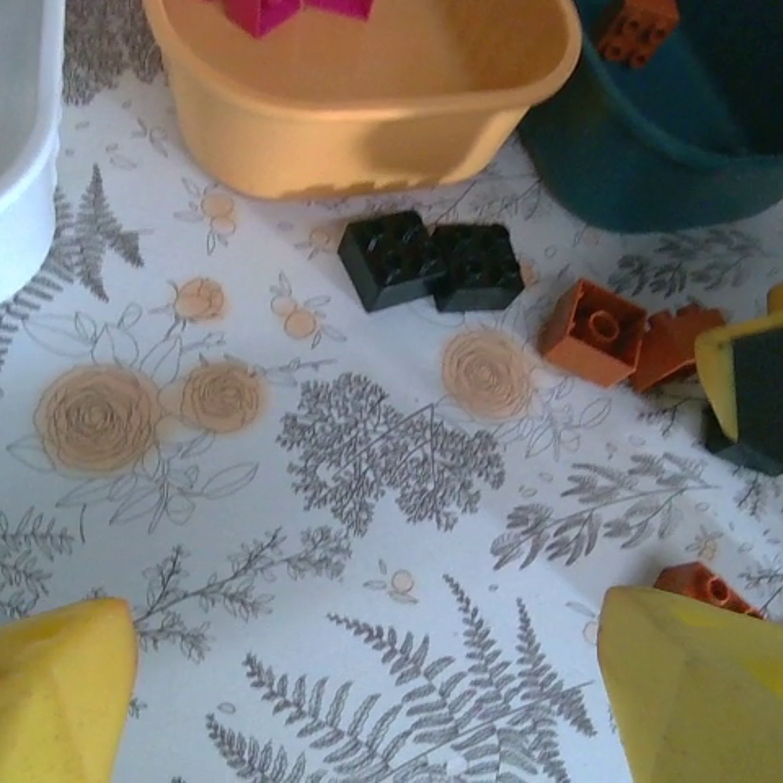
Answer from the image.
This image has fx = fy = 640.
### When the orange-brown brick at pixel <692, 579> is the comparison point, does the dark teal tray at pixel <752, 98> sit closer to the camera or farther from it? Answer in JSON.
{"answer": "farther"}

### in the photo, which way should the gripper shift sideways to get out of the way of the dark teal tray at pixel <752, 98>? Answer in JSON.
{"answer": "left"}

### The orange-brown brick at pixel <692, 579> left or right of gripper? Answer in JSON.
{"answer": "right"}

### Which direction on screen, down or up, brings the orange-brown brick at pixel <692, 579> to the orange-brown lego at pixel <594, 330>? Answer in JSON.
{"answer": "up"}

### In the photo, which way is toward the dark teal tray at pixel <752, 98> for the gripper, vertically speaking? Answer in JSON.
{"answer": "up"}

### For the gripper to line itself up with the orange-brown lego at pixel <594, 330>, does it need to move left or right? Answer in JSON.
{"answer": "right"}

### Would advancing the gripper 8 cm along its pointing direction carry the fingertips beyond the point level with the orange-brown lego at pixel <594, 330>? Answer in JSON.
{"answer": false}

